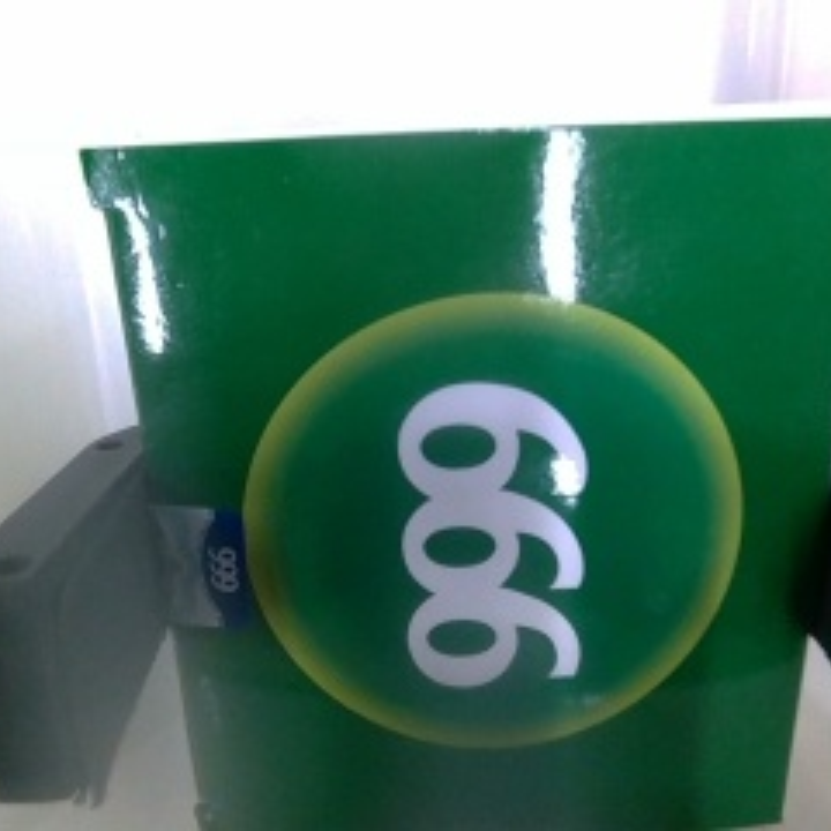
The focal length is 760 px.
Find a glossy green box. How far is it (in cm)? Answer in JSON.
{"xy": [604, 268], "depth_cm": 7.0}
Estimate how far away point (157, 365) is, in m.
0.08
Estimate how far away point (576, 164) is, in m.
0.07
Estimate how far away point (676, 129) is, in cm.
6.7
